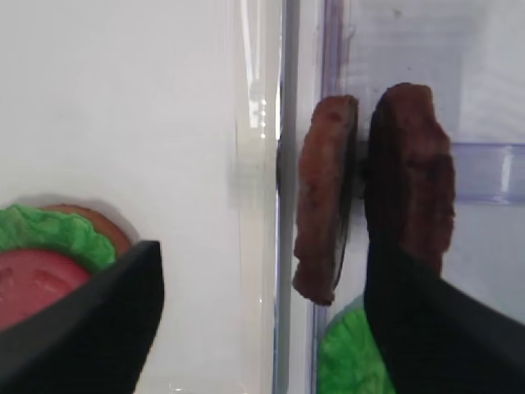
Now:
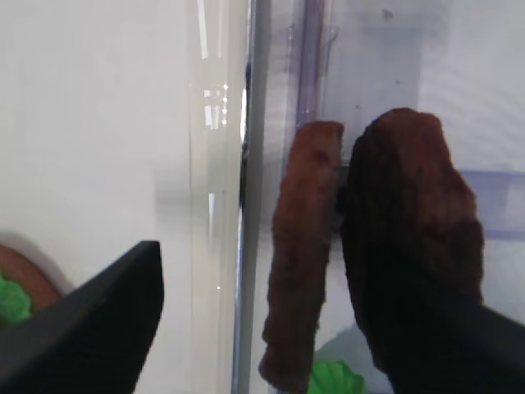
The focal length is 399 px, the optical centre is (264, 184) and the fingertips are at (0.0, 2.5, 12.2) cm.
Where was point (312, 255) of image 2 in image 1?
[327, 184]
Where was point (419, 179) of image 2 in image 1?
[406, 127]
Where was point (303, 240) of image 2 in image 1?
[320, 173]
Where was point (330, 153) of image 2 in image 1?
[342, 115]
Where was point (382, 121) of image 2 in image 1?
[387, 93]
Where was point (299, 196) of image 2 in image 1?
[317, 144]
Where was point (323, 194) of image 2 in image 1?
[335, 142]
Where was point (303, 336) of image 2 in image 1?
[323, 249]
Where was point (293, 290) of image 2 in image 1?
[314, 210]
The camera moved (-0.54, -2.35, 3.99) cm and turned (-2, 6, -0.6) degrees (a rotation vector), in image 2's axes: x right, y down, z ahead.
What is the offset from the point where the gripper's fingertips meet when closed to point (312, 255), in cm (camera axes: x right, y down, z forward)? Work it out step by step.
In image 1: (327, 184)
Lens distortion: small
Corrected for the turn = (327, 184) rotated by (2, -6, 0.6) degrees = (285, 171)
Disparity in y = 171 - 255 = -84 px
Pixels from centre = 171 - 184 = -13 px
Depth = (focal length * move down - pixels from centre * move ahead) / disparity = (399 * (-2.35) - (-13) * 3.99) / (-84) = (-937.65 - (-51.87)) / (-84) = -885.78 / (-84) = 10.5 cm
Right of the camera = (x - centre x) * depth / focal length = (312 - 264) * 10.5 / 399 = 1.3 cm
Down from the camera = (y - centre y) * depth / focal length = (255 - 184) * 10.5 / 399 = 1.9 cm
Offset = (right, down, depth) - fingertips = (1.3, 1.9, 10.5) - (0.0, 2.5, 12.2) = (1.3, -0.6, -1.7) cm
Is that point where the fingertips would close? maybe
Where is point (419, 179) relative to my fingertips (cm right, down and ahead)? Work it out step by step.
In image 1: (406, 127)
Lens distortion: small
Corrected for the turn = (406, 127) rotated by (2, -6, 0.6) degrees = (362, 116)
Disparity in y = 116 - 179 = -63 px
Pixels from centre = 116 - 184 = -68 px
Depth = (focal length * move down - pixels from centre * move ahead) / disparity = (399 * (-2.35) - (-68) * 3.99) / (-63) = (-937.65 - (-271.32)) / (-63) = -666.33 / (-63) = 10.6 cm
Right of the camera = (x - centre x) * depth / focal length = (419 - 264) * 10.6 / 399 = 4.1 cm
Down from the camera = (y - centre y) * depth / focal length = (179 - 184) * 10.6 / 399 = -0.1 cm
Offset = (right, down, depth) - fingertips = (4.1, -0.1, 10.6) - (0.0, 2.5, 12.2) = (4.1, -2.6, -1.6) cm
Is that point where the fingertips would close? no
